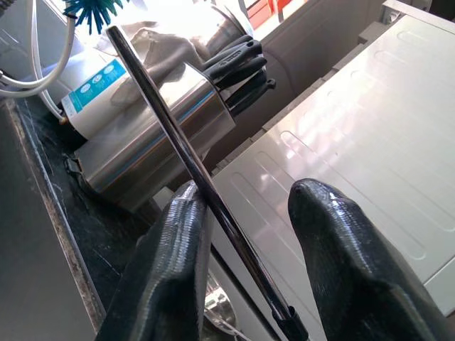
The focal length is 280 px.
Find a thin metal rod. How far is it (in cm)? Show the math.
Pixel: (266, 284)
Opposite edges: (111, 27), (287, 319)
Apparent span = √((287 - 111)² + (319 - 27)²) = 341 px
Real span ≈ 10.9 cm
Distance from the camera = focal length × real span / apparent span = 280 × 10.9 / 341 = 9.0 cm
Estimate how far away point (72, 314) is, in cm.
25.2
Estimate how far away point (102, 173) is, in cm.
39.7
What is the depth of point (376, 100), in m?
0.71
